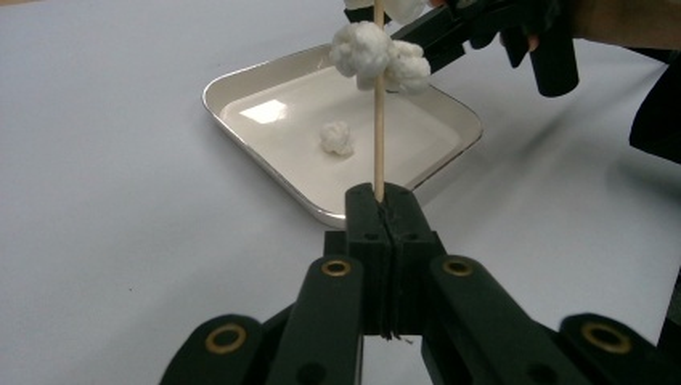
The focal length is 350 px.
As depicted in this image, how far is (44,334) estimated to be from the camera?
0.136 metres

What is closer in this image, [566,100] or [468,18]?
[468,18]

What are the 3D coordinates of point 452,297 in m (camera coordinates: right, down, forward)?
(0.020, 0.019, 0.062)

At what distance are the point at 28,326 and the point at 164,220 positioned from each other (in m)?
0.065

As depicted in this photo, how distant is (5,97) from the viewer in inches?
8.80

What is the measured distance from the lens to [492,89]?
0.316m

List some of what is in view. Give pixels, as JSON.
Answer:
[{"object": "thin wooden skewer", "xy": [378, 121]}]

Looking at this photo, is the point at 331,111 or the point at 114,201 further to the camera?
the point at 331,111

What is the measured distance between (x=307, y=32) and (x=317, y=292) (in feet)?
1.085

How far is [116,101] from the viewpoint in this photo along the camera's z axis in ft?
0.773

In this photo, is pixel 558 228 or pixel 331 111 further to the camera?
pixel 331 111

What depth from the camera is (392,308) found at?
8.0 cm

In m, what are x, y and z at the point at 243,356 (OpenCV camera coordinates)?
(-0.015, 0.025, 0.053)

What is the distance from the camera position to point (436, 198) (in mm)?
213

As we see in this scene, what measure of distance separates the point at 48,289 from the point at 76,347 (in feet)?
0.104

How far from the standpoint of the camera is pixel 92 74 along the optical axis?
25.2 cm

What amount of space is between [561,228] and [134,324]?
23.1 centimetres

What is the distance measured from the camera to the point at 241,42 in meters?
0.312
